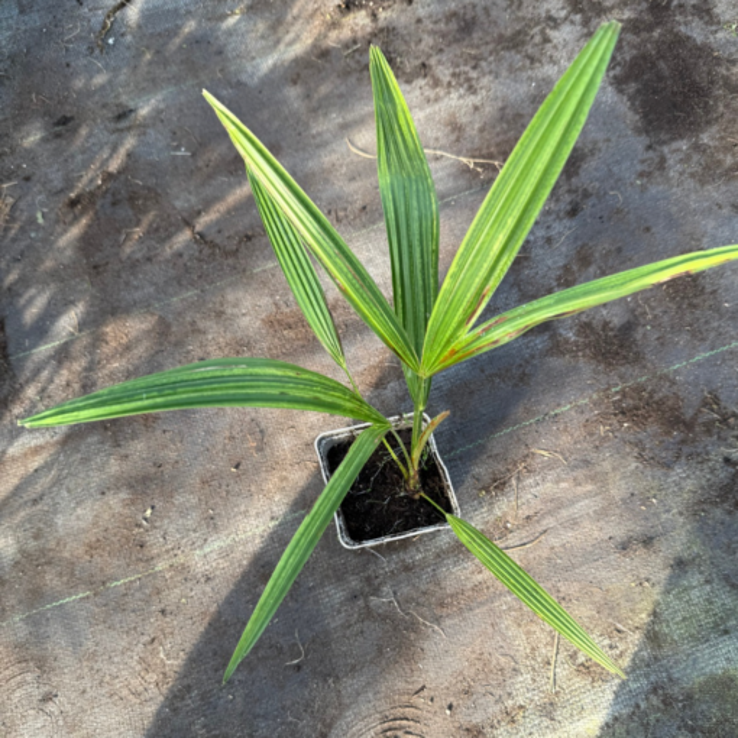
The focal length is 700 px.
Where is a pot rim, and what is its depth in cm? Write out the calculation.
Position in the image: (398, 536)
Edge pixels: (343, 427), (423, 533)
Apparent size = sqrt((423 - 343)^2 + (533 - 427)^2) = 133 px
Real size: about 9.6 cm
Distance from the camera = focal length * real size / apparent size = 700 * 9.6 / 133 = 50.5 cm
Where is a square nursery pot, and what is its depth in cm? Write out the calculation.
Position in the image: (401, 505)
Edge pixels: (316, 450), (447, 527)
Apparent size = sqrt((447 - 316)^2 + (527 - 450)^2) = 152 px
Real size: about 11.5 cm
Distance from the camera = focal length * real size / apparent size = 700 * 11.5 / 152 = 53.0 cm
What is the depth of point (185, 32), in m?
0.665
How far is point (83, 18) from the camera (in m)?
0.668
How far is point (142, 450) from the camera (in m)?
0.599
